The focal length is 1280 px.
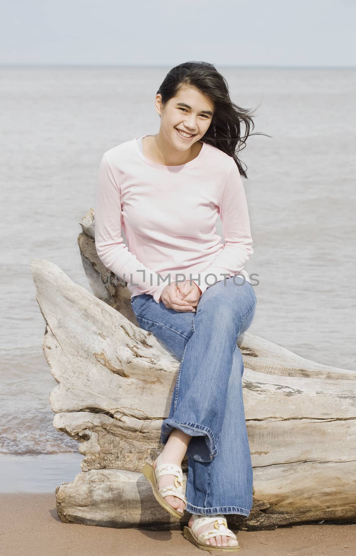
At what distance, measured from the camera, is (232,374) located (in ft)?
18.2

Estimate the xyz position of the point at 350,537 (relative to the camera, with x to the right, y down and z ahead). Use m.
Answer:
(0.73, 1.10, 5.42)

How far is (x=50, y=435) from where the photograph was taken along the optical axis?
844 cm

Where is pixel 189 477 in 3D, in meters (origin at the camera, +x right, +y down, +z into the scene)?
(0.05, 0.85, 5.47)

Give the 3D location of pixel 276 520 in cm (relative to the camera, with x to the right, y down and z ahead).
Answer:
(43, 106, 559)

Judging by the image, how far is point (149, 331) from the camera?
6.39 meters

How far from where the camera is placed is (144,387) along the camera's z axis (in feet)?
19.2

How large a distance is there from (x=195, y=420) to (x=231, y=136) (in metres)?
2.12

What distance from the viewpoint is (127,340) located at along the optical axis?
606 centimetres

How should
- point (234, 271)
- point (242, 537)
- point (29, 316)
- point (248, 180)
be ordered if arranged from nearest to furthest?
1. point (242, 537)
2. point (234, 271)
3. point (29, 316)
4. point (248, 180)

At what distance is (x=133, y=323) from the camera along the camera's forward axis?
7145 mm

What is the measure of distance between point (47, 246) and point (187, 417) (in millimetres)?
12507

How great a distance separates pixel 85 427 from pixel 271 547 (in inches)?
40.3

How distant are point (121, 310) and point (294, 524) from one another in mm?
2072

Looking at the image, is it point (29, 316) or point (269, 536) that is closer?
point (269, 536)

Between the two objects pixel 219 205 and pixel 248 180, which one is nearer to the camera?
pixel 219 205

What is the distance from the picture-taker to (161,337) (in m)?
6.23

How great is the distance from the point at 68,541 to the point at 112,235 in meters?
1.88

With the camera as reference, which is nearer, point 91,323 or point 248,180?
point 91,323

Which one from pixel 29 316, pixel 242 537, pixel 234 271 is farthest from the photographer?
pixel 29 316

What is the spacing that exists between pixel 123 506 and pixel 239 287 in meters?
1.33

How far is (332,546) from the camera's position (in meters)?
5.23

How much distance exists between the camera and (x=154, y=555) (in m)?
5.04
